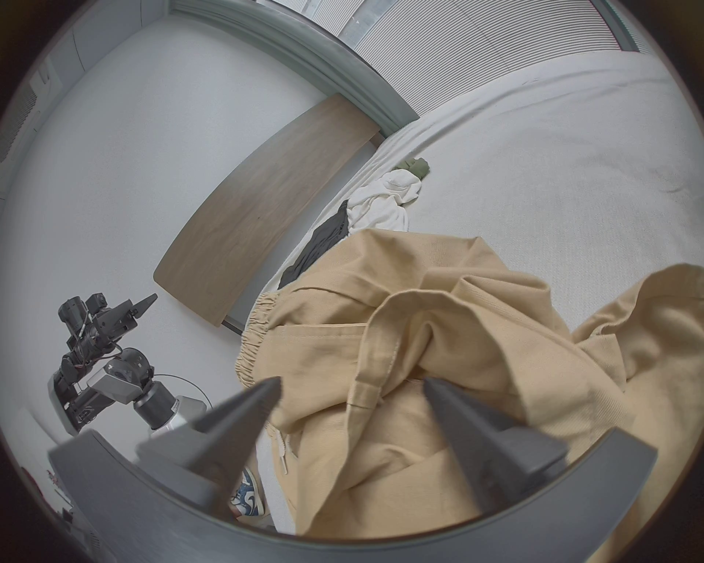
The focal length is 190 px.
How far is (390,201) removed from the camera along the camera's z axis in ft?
0.996

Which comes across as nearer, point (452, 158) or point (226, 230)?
point (452, 158)

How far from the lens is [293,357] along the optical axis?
0.112 m

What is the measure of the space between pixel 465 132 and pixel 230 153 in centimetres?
103.1

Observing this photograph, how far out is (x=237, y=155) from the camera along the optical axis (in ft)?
2.523

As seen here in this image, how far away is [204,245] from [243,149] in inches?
21.45

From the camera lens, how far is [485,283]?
7.0 centimetres

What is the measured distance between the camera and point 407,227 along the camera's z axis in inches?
10.82

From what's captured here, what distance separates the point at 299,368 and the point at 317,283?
2.21 inches

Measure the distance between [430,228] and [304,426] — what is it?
0.250 m

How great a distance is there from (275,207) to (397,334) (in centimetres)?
90.3

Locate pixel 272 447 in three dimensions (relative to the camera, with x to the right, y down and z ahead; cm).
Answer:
(-10.5, 21.9, 19.0)

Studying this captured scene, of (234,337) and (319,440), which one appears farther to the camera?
(234,337)

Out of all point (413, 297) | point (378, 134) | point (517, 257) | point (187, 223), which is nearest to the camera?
point (413, 297)

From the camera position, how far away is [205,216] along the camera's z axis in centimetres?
68.7

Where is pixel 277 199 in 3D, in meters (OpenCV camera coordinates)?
(-0.351, -0.391, 0.824)

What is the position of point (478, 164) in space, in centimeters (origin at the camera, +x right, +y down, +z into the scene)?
(19.1, -17.7, 22.3)

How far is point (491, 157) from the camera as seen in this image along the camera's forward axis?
0.681ft

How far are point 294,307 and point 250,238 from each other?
80.8 cm

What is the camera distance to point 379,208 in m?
0.307

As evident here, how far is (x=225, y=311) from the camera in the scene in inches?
29.30

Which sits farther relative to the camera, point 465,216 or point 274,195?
point 274,195

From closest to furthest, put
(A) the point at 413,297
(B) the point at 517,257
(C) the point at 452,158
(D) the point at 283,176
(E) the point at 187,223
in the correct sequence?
(A) the point at 413,297 → (B) the point at 517,257 → (C) the point at 452,158 → (E) the point at 187,223 → (D) the point at 283,176
